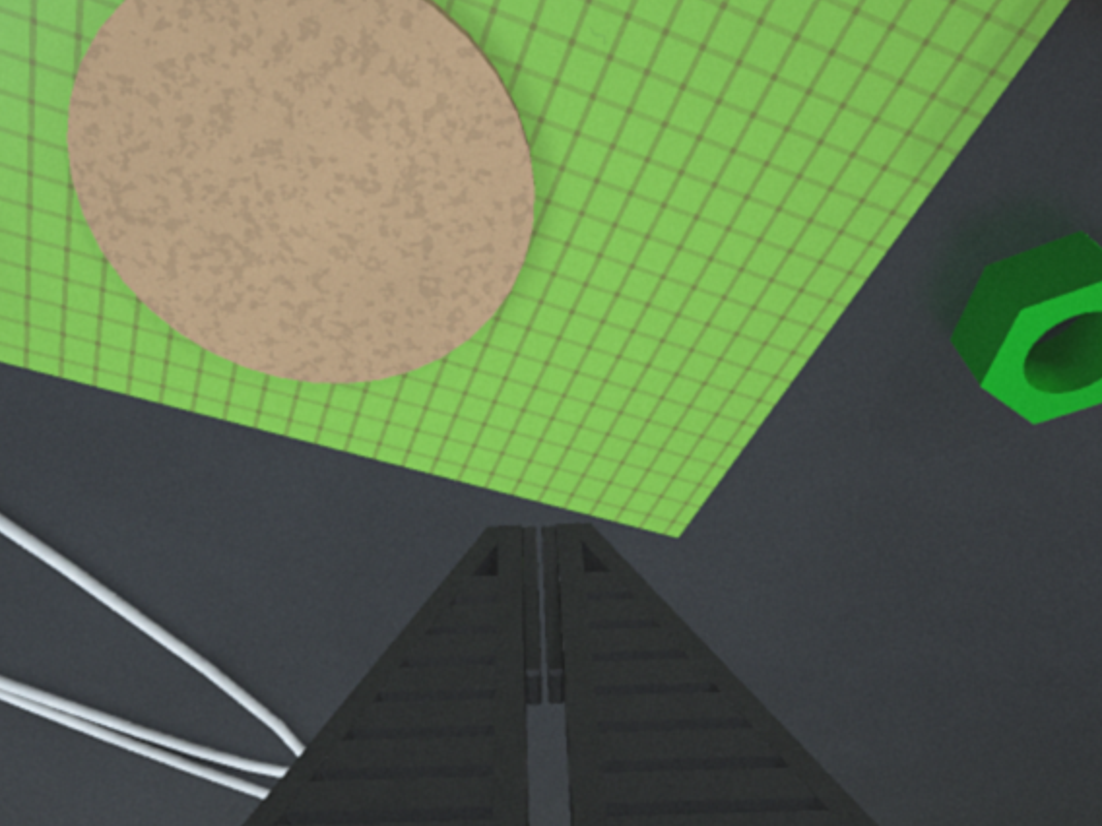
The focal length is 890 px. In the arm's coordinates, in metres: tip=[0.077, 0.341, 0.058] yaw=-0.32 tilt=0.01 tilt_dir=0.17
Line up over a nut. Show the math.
Nut: at (1037, 303)
Spot straight below the gripper: (522, 174)
Offset right in the picture ≈ 0.117 m
Offset up in the picture ≈ -0.030 m
Picture right, in the arm's axes = (cos(yaw), sin(yaw)) = (cos(-0.32), sin(-0.32)) = (0.949, -0.315)
Picture up, in the arm's axes = (-sin(yaw), cos(yaw)) = (0.315, 0.949)
Move = offset right × picture right + offset up × picture up = 0.117 × (0.949, -0.315) + (-0.030) × (0.315, 0.949) = (0.102, -0.065) m
Target = tip + move = (0.077, 0.341) + (0.102, -0.065) = (0.179, 0.276) m
Length of the move = √(0.102² + (-0.065)²) = 0.121 m
Lined up before moving (within 0.02 m)? 0.121 ≥ 0.02, so no
